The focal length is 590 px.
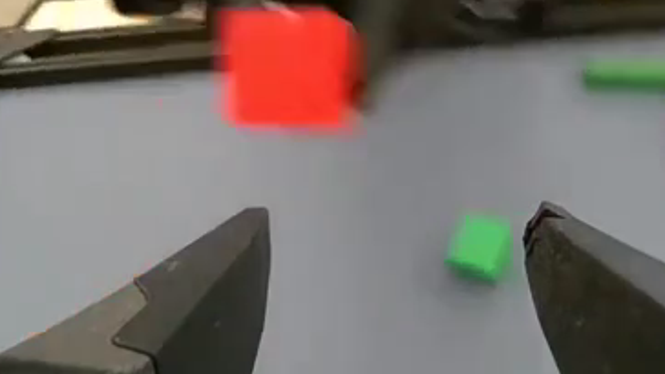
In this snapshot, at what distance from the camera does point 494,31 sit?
0.53 m

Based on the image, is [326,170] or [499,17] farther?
[499,17]

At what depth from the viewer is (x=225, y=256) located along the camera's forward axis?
0.09 m

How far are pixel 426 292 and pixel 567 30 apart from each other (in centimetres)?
30.8

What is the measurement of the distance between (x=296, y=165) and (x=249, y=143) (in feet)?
0.16

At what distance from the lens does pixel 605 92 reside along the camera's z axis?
467 mm

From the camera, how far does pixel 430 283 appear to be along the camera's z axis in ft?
1.18

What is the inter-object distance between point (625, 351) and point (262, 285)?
5.6 centimetres

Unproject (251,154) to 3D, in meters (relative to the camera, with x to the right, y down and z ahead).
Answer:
(-0.063, -0.026, 0.464)

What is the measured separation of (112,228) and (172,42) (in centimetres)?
23.0

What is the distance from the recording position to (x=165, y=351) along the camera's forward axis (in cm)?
6.4

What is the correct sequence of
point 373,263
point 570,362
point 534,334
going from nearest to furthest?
point 570,362 < point 534,334 < point 373,263

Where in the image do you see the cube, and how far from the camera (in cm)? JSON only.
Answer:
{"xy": [285, 66], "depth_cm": 16.4}

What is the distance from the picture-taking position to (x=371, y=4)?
8.06 inches

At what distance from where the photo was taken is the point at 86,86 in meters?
0.56

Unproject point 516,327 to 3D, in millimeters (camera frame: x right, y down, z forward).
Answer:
(102, 78, 333)

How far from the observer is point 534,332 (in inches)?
12.99

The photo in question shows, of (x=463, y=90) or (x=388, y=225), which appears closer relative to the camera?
(x=388, y=225)
